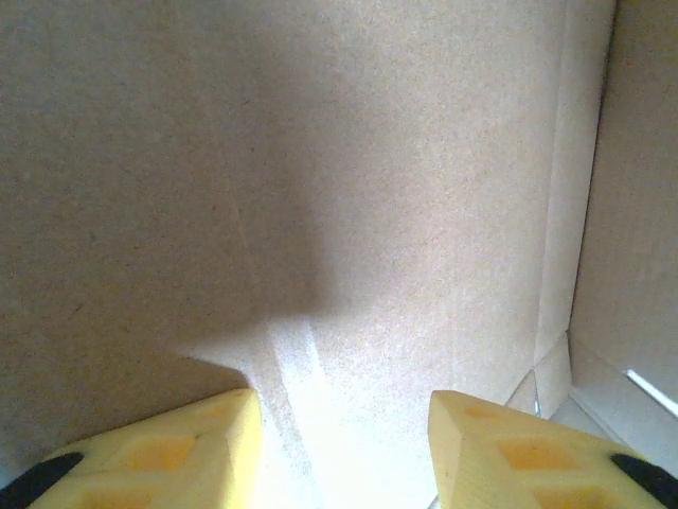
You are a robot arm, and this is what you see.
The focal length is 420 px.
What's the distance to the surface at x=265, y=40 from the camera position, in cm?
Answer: 7.6 centimetres
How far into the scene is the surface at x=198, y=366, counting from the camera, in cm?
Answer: 8.5 centimetres
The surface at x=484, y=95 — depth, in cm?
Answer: 12.7 centimetres
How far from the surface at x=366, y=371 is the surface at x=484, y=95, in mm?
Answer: 92 millimetres
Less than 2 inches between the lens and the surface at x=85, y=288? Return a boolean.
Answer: false
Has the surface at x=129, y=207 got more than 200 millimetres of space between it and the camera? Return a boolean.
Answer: false
